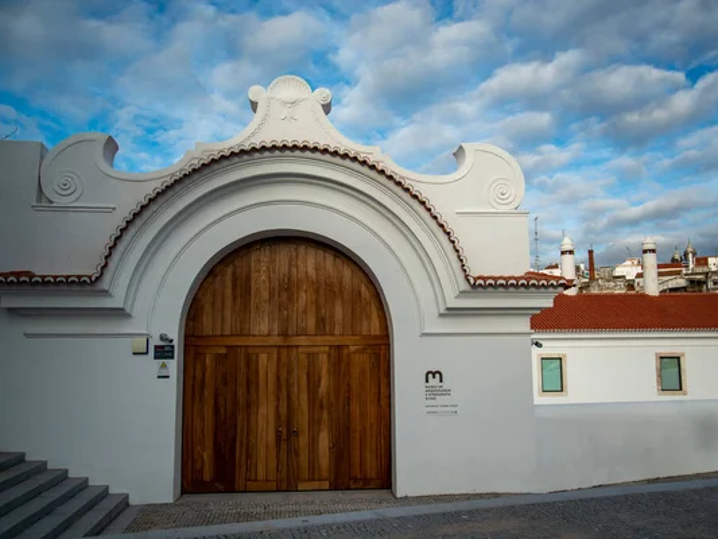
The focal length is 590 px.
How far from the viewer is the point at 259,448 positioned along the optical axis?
8.60 meters

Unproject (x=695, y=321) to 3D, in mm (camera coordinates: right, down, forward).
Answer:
(14490, 2230, 24973)

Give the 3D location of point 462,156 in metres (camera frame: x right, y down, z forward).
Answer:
(1.66, -1.80, 9.35)

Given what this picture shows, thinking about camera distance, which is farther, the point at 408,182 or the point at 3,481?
the point at 408,182

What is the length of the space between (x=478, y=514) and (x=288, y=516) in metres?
2.36

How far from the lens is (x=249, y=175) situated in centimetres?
847

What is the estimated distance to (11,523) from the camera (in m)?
6.05

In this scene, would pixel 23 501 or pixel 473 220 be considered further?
pixel 473 220

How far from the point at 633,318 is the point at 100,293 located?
22.5m

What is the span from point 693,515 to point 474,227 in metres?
4.72

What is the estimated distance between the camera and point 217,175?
27.6ft

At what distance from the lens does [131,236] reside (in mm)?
8158

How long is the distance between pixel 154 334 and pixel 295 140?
3418 millimetres

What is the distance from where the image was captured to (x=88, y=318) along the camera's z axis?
828 cm

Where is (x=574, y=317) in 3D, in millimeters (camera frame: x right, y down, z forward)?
(8935, 1981, 24134)

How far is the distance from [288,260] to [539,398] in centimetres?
1729

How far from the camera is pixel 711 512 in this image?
7.09 metres

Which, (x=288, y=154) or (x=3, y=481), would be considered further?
(x=288, y=154)

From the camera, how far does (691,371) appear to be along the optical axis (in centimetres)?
2377

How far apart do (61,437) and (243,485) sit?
2579 millimetres

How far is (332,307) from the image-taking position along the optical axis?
8929 mm
